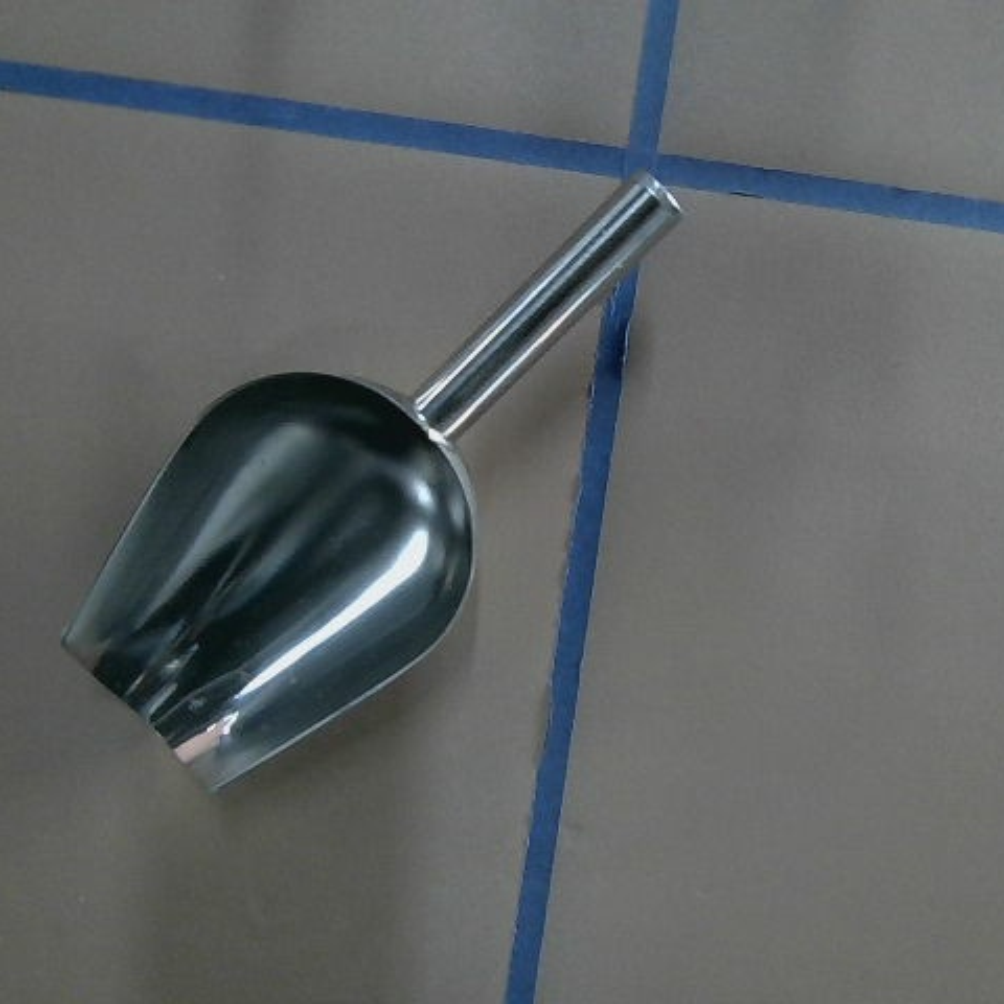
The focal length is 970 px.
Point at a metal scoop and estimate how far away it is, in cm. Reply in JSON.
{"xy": [291, 563], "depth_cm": 29.9}
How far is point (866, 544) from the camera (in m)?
0.331
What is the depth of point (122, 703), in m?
0.331
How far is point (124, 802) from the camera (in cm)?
33.3
